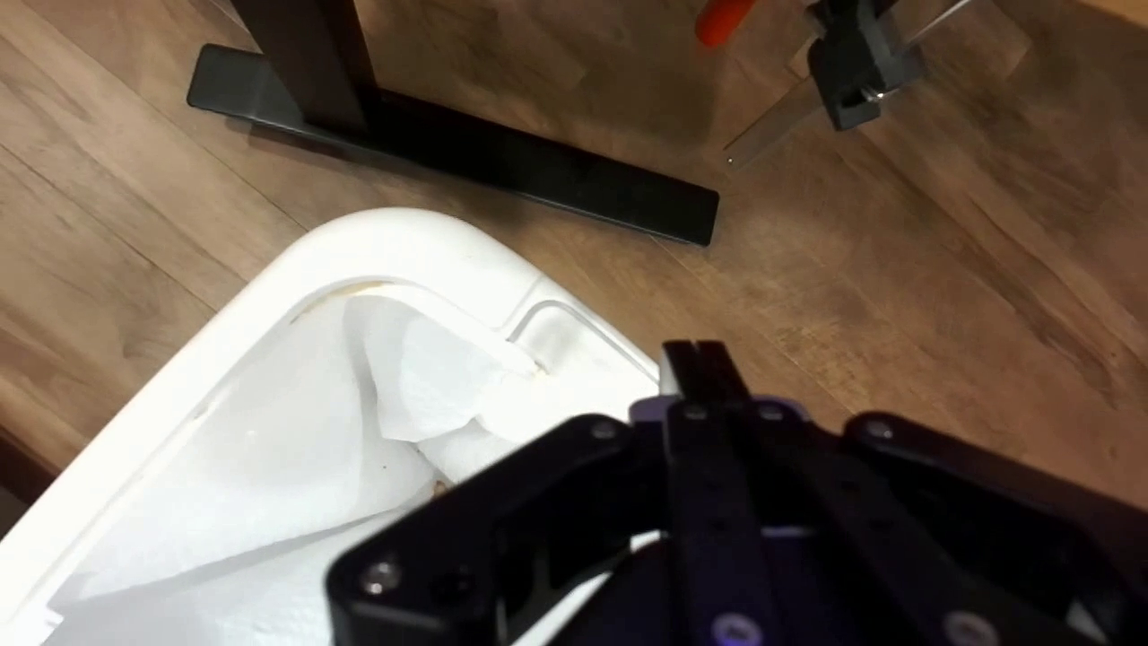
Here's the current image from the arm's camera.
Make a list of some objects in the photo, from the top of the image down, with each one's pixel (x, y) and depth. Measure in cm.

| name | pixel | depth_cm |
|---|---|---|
| black metal table leg | [313, 79] | 64.3 |
| white trash bin | [387, 358] | 32.3 |
| white trash bag | [338, 427] | 31.7 |

